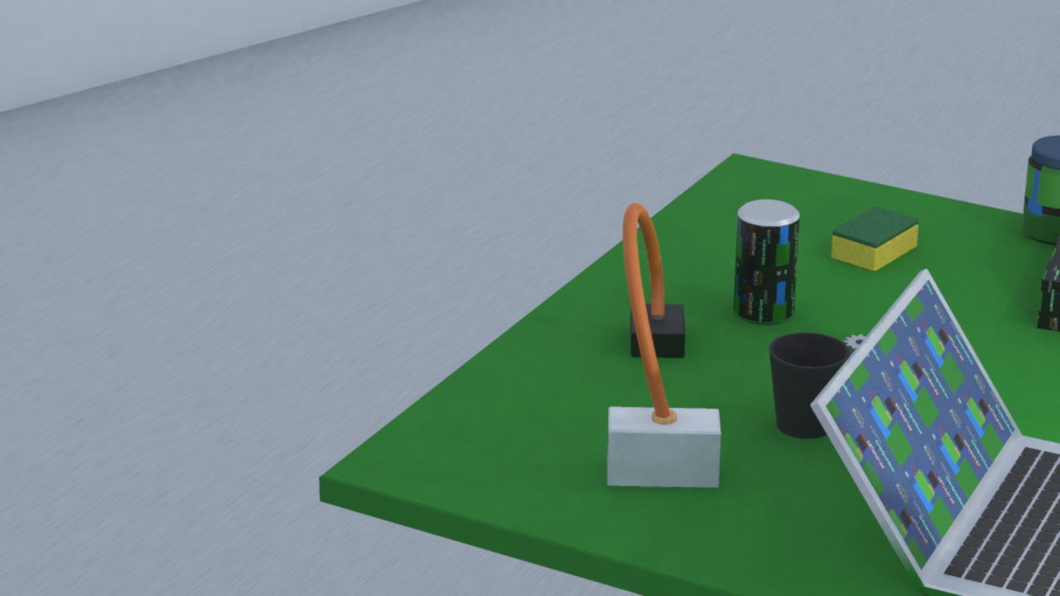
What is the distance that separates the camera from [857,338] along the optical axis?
9.256 feet

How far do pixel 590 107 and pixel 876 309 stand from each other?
279.5cm

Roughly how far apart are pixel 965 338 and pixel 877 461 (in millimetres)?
272

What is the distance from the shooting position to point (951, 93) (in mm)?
5763

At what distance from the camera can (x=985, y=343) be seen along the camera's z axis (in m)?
2.842

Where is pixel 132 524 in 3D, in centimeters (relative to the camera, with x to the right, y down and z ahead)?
(-60.6, 34.5, 407.5)

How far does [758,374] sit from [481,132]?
2.816m

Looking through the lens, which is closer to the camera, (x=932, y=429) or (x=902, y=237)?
(x=932, y=429)

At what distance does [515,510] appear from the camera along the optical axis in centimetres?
251.4

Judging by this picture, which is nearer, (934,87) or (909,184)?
(909,184)

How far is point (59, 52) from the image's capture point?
566.0cm

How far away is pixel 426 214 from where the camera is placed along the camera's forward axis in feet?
16.887

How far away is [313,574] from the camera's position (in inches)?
155.38

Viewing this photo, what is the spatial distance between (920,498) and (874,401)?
0.320ft

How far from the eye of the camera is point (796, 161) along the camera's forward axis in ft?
17.733

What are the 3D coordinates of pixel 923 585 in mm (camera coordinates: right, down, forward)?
(350, 256, 2379)

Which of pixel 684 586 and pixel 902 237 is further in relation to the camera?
pixel 902 237
